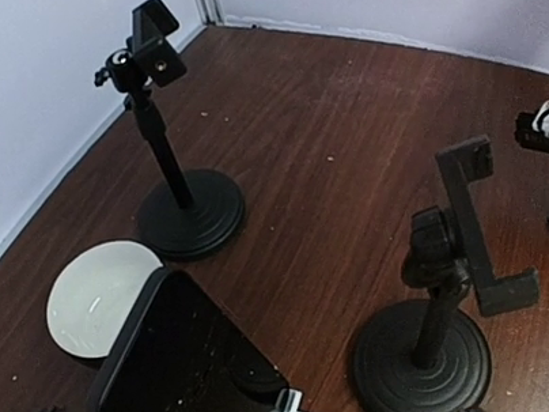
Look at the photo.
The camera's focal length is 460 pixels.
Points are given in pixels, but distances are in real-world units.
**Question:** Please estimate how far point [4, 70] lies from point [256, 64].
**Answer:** About 0.344 m

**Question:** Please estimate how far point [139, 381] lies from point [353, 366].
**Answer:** About 0.220 m

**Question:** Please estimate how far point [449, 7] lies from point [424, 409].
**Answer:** About 0.548 m

